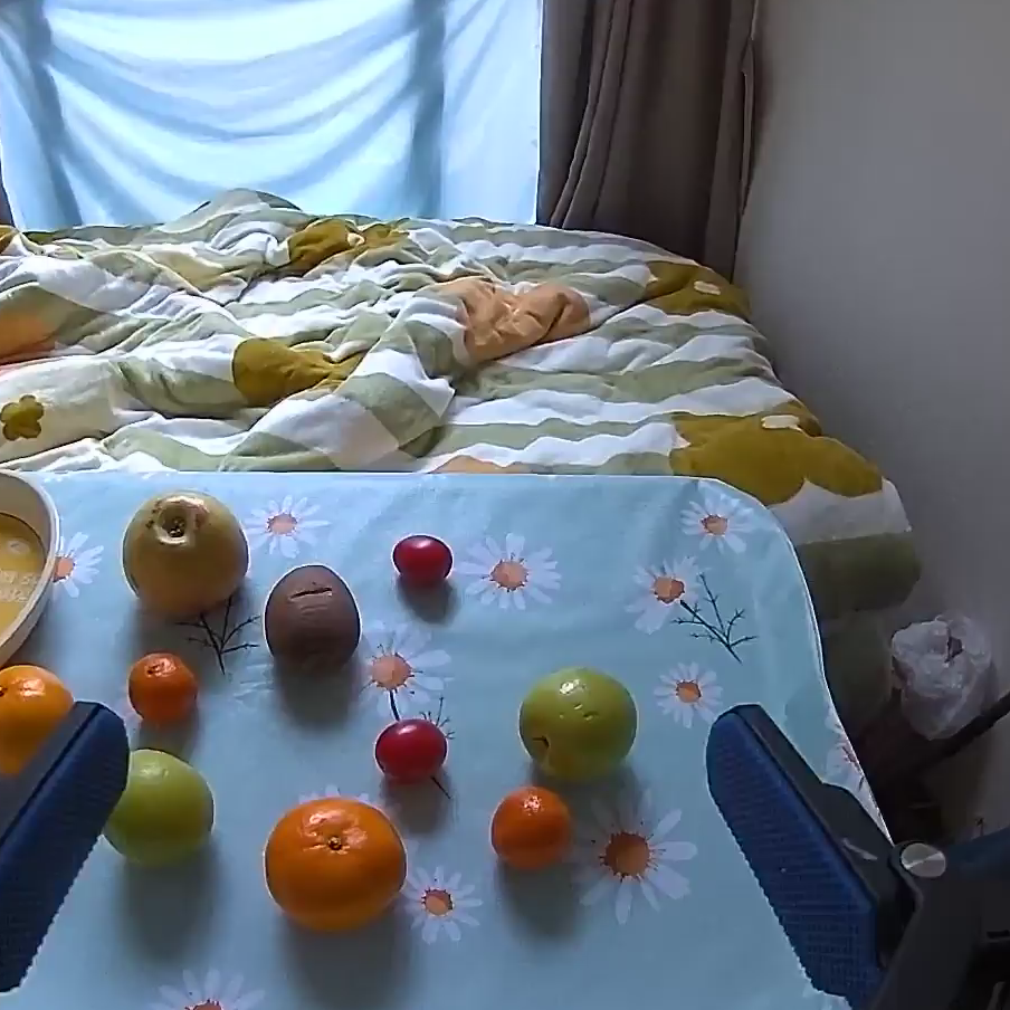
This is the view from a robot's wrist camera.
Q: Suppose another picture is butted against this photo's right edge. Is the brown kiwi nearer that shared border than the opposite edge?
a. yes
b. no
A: b. no
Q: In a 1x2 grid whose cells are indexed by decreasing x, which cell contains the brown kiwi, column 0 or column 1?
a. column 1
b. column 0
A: a. column 1
